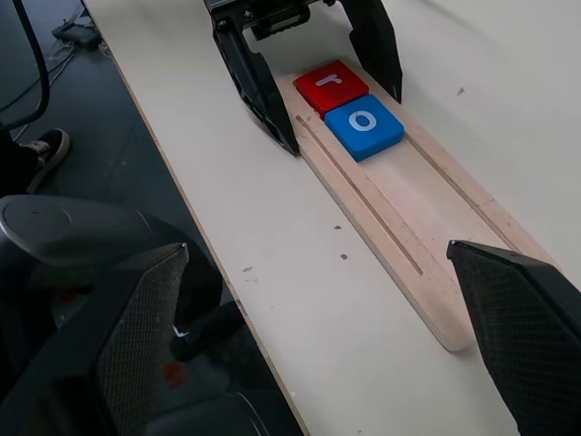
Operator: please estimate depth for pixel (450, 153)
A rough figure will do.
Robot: 21cm
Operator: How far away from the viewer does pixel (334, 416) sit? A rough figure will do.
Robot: 16cm
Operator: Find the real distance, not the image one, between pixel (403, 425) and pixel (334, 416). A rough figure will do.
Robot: 3cm
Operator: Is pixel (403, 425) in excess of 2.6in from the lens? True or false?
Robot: true
